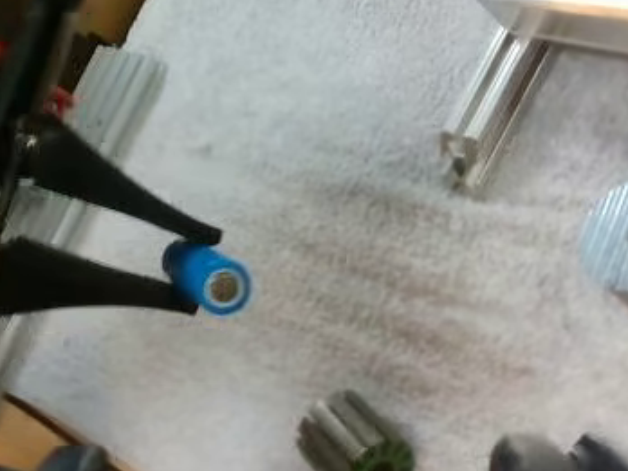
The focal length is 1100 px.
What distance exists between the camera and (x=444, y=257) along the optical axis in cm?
55.2

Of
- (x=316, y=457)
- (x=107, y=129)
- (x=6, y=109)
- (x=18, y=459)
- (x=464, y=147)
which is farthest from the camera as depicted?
(x=107, y=129)

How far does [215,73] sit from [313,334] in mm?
241

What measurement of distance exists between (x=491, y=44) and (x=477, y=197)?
79 mm

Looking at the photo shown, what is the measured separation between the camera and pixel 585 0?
1.597 ft

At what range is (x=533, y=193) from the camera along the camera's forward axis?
53.3 cm

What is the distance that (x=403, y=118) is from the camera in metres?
0.613

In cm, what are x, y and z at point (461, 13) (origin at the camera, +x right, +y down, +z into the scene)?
(8.2, -12.4, 61.7)

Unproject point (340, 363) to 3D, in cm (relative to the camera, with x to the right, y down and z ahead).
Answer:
(1.3, 6.6, 56.9)

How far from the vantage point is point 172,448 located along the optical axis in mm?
627

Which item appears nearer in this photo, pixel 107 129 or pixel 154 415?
pixel 154 415

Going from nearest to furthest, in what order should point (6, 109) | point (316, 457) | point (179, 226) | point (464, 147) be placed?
point (6, 109) → point (179, 226) → point (316, 457) → point (464, 147)

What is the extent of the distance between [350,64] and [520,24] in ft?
0.488

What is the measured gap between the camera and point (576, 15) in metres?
0.495

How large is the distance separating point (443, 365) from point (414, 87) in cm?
17.0

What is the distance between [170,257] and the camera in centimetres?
38.8

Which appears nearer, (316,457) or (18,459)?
(316,457)

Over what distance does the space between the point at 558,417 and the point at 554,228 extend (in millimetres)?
90

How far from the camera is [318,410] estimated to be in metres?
0.516

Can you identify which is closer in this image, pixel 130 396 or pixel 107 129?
pixel 130 396

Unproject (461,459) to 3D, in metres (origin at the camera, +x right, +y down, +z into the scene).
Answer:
(0.065, 0.100, 0.499)

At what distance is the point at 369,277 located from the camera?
58.0cm

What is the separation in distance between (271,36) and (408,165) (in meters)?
0.182
